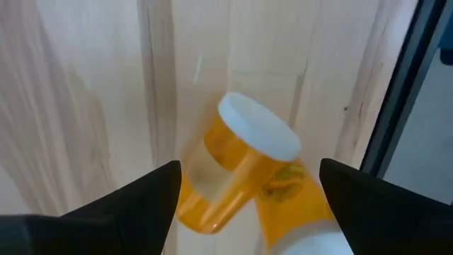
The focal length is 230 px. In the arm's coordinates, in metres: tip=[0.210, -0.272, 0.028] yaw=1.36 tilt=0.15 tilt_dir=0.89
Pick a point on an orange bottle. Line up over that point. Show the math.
Orange bottle: pixel (220, 176)
Going straight down, the gripper lands at: (249, 169)
Gap right in the picture ≈ -0.014 m
Gap up in the picture ≈ 0.000 m
Picture right, in the arm's axes = (cos(yaw), sin(yaw)) = (cos(1.36), sin(1.36)) = (0.209, 0.978)
Picture up, in the arm's axes = (-sin(yaw), cos(yaw)) = (-0.978, 0.209)
Move = gap right · picture right + gap up · picture up = -0.014 · (0.209, 0.978) + 0.000 · (-0.978, 0.209) = (-0.003, -0.014) m
New position = tip + move = (0.210, -0.272) + (-0.003, -0.014) = (0.207, -0.286) m
Distance to move = √((-0.003)² + (-0.014)²) = 0.014 m
Lined up before the move (within 0.02 m)? 0.014 < 0.02, so yes
